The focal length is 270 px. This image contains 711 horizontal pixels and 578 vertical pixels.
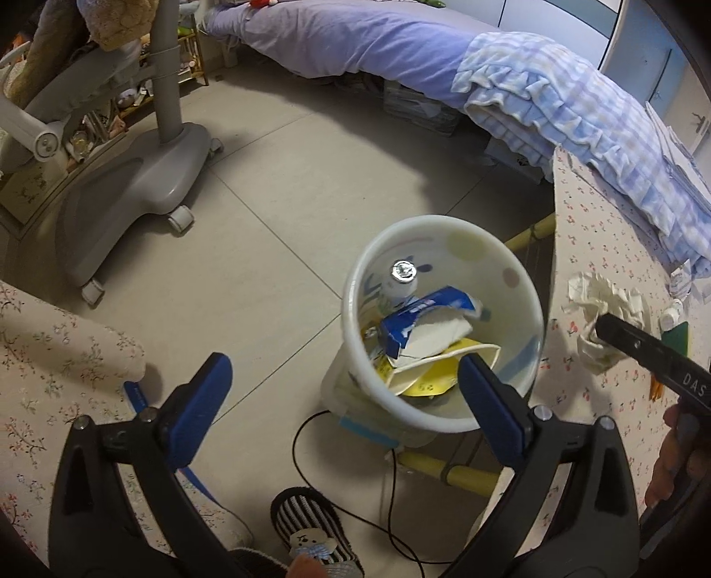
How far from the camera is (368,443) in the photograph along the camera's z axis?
414 mm

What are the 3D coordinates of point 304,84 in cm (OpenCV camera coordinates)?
(-17.4, -85.1, 95.9)

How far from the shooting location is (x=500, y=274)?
0.245 metres

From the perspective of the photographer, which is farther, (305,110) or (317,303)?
(305,110)

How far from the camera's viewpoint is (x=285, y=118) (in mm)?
817

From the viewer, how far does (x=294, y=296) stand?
53.0 cm

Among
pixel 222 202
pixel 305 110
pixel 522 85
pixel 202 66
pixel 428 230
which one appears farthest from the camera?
pixel 202 66

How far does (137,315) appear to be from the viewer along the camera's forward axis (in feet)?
1.592

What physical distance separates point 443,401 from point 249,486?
14.62 inches

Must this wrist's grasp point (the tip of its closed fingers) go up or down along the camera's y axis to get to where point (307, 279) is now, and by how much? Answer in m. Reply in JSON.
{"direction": "up", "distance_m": 0.037}

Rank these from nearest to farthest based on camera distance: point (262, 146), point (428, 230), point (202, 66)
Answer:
1. point (428, 230)
2. point (262, 146)
3. point (202, 66)

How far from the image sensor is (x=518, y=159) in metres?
0.730

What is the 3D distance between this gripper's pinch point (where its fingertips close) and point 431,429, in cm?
10.0

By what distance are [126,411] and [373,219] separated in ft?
2.144

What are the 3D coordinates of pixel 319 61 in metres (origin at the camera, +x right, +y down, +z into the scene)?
(-0.082, -0.720, 0.686)

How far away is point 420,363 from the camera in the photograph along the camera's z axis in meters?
0.226

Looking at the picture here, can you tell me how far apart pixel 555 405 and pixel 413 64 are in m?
0.718

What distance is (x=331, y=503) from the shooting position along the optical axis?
0.352 metres

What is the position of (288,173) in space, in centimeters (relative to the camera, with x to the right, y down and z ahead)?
(-15.0, -28.5, 68.3)

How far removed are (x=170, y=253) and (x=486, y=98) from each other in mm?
756

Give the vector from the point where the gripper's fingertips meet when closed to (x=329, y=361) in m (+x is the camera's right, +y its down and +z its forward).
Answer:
(-0.028, 0.111, 0.348)

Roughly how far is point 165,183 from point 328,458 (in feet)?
2.265

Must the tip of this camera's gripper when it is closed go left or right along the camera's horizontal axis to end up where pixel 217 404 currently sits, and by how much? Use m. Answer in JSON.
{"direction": "left", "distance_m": 0.048}

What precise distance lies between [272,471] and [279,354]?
8.76 inches

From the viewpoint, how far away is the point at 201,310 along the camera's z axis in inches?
19.87

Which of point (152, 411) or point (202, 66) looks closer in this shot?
point (152, 411)

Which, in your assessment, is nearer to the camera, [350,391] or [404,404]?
[404,404]
